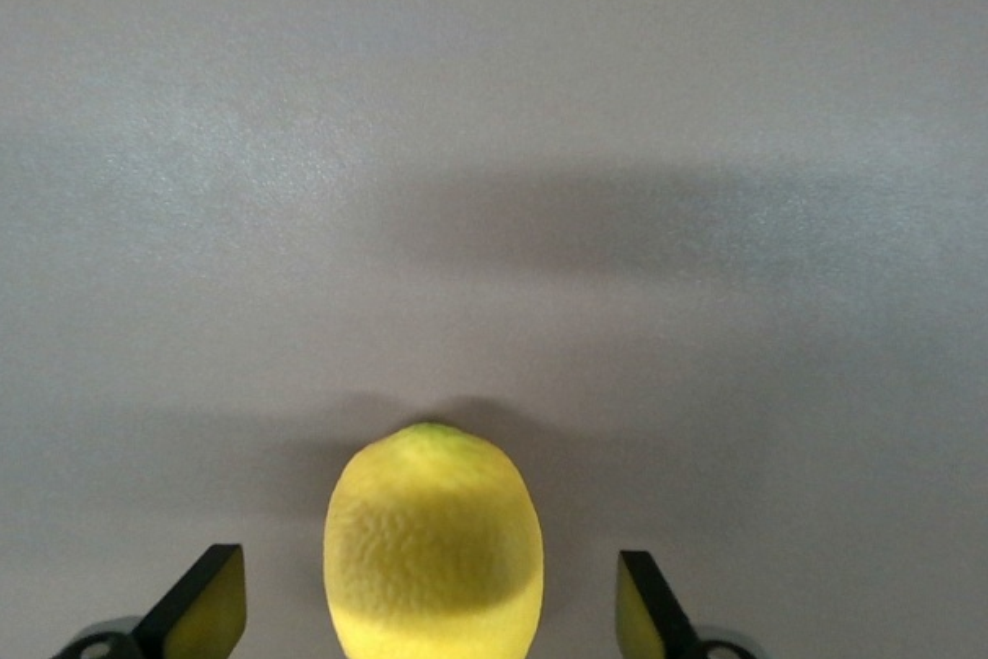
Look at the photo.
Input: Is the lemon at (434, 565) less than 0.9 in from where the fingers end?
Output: yes
